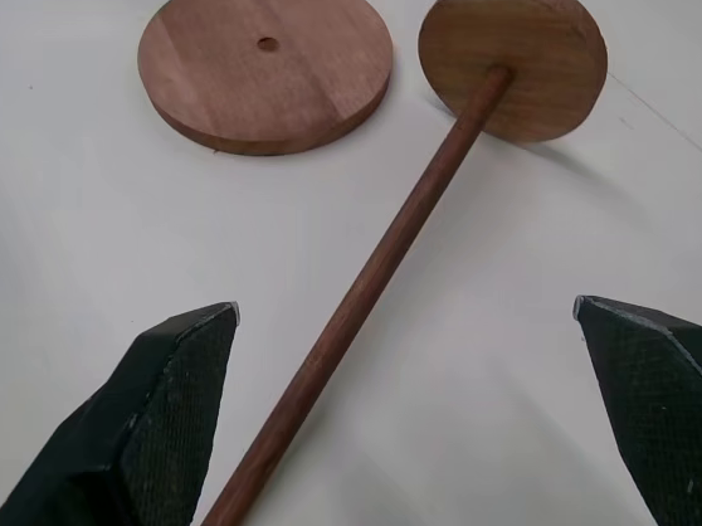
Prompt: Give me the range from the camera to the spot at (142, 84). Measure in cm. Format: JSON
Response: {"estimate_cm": 26.7}

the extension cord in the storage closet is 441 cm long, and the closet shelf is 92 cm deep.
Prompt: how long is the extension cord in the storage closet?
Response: the extension cord is 441 cm long.

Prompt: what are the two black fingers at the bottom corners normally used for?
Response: gripping and picking things up

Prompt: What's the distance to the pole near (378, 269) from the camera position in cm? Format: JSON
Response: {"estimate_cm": 17.2}

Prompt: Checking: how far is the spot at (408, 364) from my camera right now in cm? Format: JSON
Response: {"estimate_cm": 19.1}

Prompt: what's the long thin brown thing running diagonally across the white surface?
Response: a wooden rod

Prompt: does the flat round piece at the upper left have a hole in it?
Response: yes, there's a small hole near its middle.

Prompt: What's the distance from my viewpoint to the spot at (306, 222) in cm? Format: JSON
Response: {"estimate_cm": 23.6}

